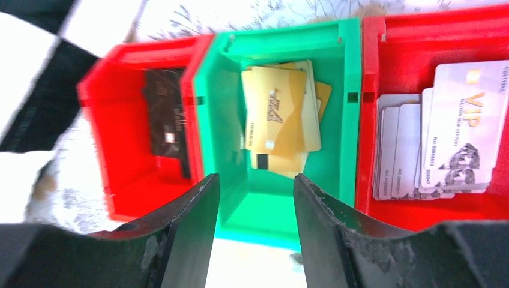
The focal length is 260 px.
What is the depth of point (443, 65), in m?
0.200
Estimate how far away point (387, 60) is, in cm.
22.1
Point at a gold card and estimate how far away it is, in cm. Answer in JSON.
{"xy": [274, 85], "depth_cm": 25.1}
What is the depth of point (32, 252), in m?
0.032
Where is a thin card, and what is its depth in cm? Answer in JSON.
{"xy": [469, 106], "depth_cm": 20.4}
